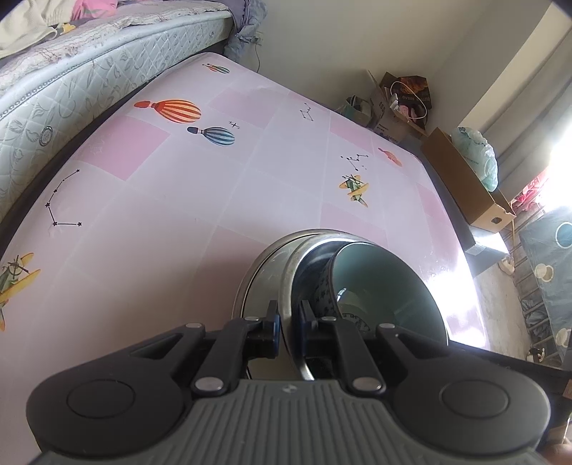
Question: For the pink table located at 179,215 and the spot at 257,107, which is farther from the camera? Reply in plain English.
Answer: From the camera's viewpoint, the farther of the pink table located at 179,215 and the spot at 257,107 is the spot at 257,107.

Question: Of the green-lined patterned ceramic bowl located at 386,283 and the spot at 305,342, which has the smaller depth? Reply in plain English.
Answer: From the camera's viewpoint, the closer of the green-lined patterned ceramic bowl located at 386,283 and the spot at 305,342 is the spot at 305,342.

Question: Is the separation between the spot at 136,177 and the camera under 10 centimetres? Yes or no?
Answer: no

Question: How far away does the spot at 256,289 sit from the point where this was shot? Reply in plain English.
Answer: The spot at 256,289 lies at roughly 15.6 centimetres from the camera.

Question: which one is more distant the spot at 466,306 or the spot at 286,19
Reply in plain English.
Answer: Between the spot at 466,306 and the spot at 286,19, the one lying at greater depth is the spot at 286,19.

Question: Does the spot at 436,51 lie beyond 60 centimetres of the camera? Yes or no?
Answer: yes

